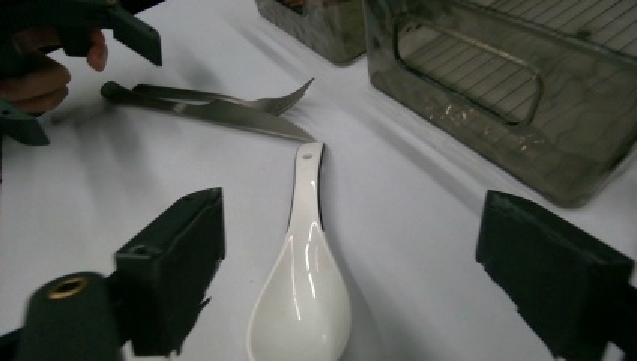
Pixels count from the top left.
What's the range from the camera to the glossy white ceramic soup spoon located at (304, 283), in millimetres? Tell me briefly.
Looks like 152 mm.
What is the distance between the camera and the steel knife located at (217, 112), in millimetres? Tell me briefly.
That's 245 mm.
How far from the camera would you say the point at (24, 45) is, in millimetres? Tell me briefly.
226 mm, roughly.
